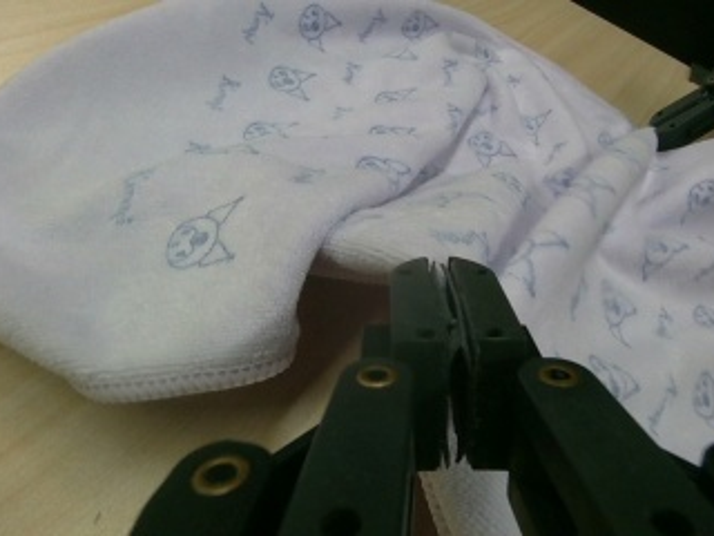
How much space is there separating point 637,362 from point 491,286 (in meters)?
0.157

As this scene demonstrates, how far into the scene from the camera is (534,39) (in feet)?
1.336

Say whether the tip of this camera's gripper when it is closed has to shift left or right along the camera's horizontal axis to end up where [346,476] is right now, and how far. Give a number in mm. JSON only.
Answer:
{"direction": "left", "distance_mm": 19}

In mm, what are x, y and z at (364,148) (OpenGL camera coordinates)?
(4, 52, -209)

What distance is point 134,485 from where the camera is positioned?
142 millimetres

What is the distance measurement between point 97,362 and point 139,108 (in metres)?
0.138

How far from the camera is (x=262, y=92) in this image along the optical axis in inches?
9.26

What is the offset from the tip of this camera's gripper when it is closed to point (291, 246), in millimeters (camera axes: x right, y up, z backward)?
(-36, 13, -24)

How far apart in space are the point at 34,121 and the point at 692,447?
29.6 cm

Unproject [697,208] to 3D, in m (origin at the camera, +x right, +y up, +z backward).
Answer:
(0.187, 0.033, -0.252)

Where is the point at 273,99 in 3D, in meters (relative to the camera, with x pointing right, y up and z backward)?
(-0.040, 0.081, -0.236)

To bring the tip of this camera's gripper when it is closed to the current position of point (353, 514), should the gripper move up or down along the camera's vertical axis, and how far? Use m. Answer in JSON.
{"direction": "down", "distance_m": 0.018}

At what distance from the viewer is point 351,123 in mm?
236

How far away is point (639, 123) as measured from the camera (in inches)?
14.14

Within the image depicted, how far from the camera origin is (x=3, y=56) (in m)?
0.237

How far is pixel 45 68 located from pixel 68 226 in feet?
0.251

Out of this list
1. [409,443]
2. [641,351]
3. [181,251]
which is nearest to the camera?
[409,443]

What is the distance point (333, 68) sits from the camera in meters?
0.253

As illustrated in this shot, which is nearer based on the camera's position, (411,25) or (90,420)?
(90,420)

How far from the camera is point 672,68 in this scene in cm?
45.0

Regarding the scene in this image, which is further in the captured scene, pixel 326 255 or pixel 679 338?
pixel 679 338

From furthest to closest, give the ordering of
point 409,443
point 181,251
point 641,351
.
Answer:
point 641,351 → point 181,251 → point 409,443

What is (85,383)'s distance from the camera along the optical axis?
108mm

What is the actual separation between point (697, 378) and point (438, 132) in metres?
0.166

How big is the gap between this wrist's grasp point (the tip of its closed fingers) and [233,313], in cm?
4.8

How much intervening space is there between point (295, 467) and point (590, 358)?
17.9 cm

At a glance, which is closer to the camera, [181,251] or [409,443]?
[409,443]
